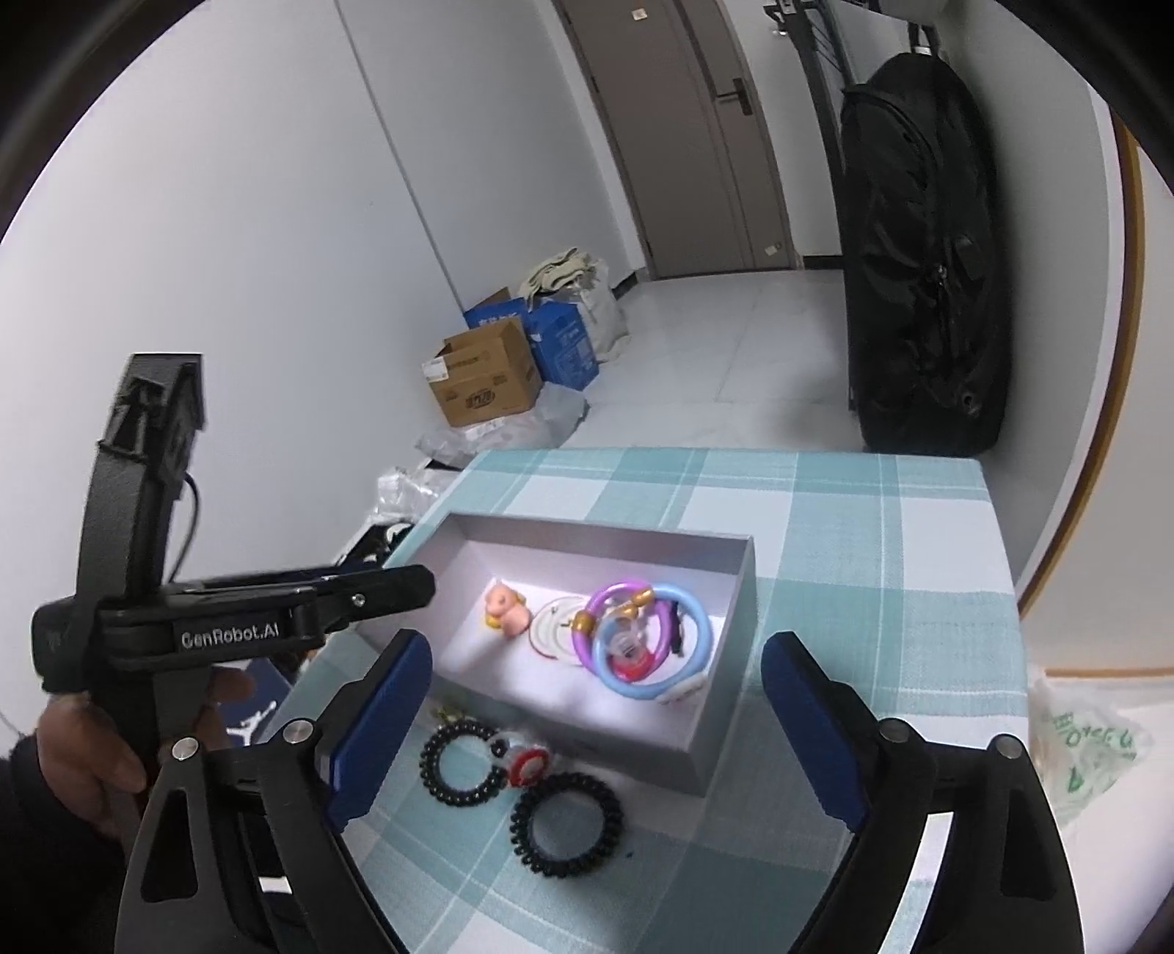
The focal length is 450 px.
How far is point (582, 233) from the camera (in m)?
1.84
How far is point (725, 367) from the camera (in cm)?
132.2
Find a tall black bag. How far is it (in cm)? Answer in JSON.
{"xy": [923, 240], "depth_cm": 24.2}
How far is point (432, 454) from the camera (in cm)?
120.2
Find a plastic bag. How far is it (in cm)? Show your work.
Location: (560, 409)
Endpoints: (438, 462), (585, 401)
Apparent size = √((585 - 438)² + (462 - 401)²) = 159 px
Real size ≈ 44.8 cm
Depth = focal length × real size / apparent size = 450 × 44.8 / 159 = 126.8 cm
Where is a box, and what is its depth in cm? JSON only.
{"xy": [483, 376], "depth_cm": 111.2}
